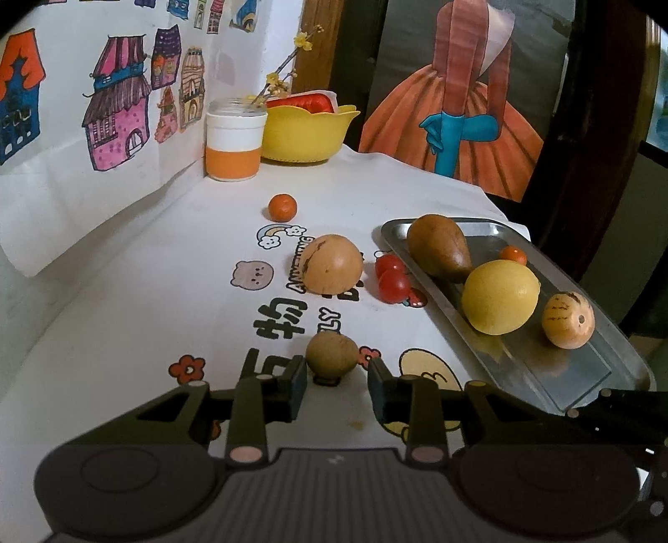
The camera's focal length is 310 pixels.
How broad is the tan round fruit seen at (332, 265)?
roughly 4.6 cm
Could you tell me the width of the small orange seen at (282, 206)?
roughly 3.0 cm
Is it the tan round fruit seen at (332, 265) or the small orange seen at (282, 206) that's farther from the camera?
the small orange
quick check: the tray seen at (550, 378) or the brown pear-shaped fruit seen at (437, 244) closer to cam?
the tray
